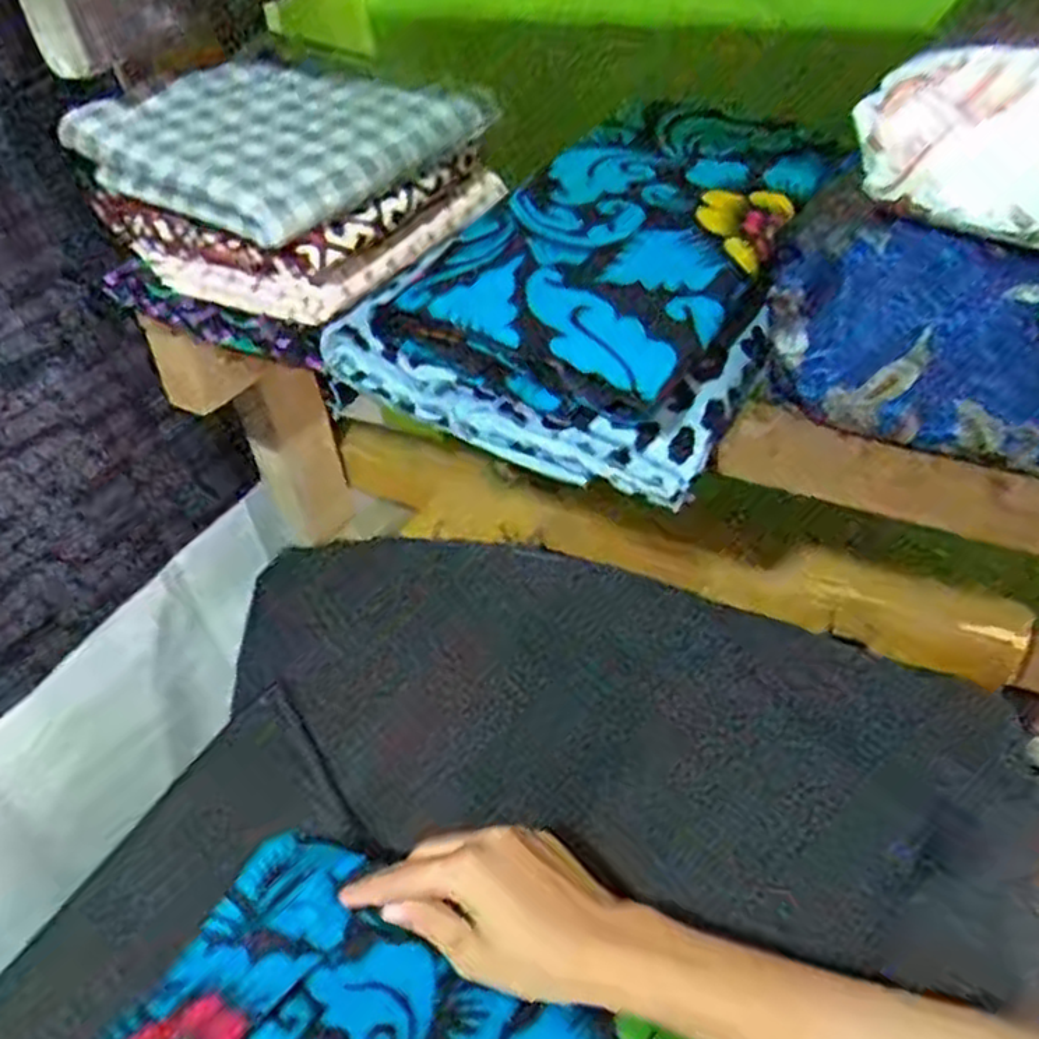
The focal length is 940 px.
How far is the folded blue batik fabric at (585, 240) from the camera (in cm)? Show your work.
Edges: (385, 325), (838, 151)
Physical span ≈ 26.2 cm
Span in pixels = sqrt((838 - 385)^2 + (325 - 151)^2) = 485 px
Distance = focal length * physical span / span in pixels = 940 * 26.2 / 485 = 50.8 cm
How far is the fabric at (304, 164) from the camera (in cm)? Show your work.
Edges: (59, 138), (494, 112)
Physical span ≈ 25.4 cm
Span in pixels = sqrt((494 - 59)^2 + (138 - 112)^2) = 436 px
Distance = focal length * physical span / span in pixels = 940 * 25.4 / 436 = 54.8 cm
